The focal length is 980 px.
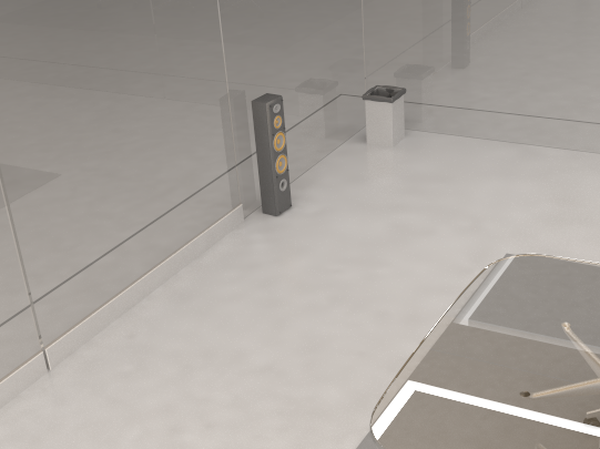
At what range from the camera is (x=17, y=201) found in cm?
425

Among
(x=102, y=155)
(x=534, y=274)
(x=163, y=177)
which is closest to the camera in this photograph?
(x=534, y=274)

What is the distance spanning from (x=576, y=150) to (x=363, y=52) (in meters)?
1.62

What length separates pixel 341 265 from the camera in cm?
530

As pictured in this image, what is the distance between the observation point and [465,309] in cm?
341

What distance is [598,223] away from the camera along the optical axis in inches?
218

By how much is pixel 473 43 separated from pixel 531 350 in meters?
3.78

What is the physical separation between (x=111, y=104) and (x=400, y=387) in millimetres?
2318

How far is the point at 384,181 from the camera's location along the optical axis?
247 inches

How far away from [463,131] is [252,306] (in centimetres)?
256

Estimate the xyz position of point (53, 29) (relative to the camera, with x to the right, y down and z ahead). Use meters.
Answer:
(-1.05, -0.83, 4.30)

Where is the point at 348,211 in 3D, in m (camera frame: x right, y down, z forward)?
(0.29, -0.08, 5.91)

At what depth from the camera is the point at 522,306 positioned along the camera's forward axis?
3.40 meters

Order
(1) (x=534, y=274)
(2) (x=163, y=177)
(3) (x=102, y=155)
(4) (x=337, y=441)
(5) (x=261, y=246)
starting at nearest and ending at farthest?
(1) (x=534, y=274)
(4) (x=337, y=441)
(3) (x=102, y=155)
(2) (x=163, y=177)
(5) (x=261, y=246)

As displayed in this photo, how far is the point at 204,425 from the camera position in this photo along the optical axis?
411 centimetres

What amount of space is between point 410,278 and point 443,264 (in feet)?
0.75

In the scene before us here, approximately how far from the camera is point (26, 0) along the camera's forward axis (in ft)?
13.6

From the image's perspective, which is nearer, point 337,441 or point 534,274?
point 534,274

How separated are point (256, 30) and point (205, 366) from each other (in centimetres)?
214

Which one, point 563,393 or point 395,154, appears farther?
point 395,154

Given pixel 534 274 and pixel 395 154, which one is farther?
pixel 395 154

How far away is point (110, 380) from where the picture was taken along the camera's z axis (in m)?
4.46

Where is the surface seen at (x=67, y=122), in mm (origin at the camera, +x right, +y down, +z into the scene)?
(-1038, -452, 4448)
